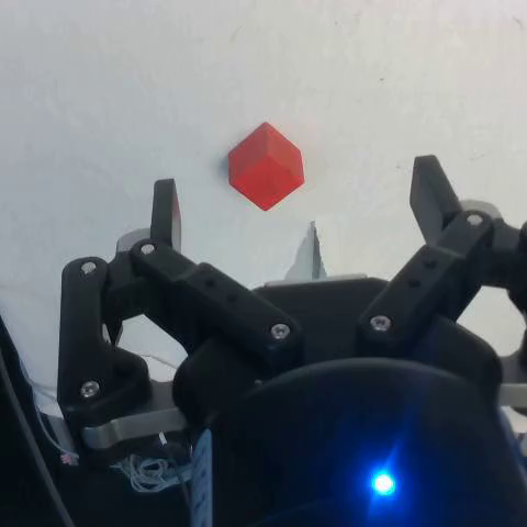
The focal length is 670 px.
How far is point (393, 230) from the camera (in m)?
0.703
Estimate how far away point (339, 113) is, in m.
0.607
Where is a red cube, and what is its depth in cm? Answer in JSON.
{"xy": [266, 165], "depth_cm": 58.3}
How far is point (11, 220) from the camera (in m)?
0.709
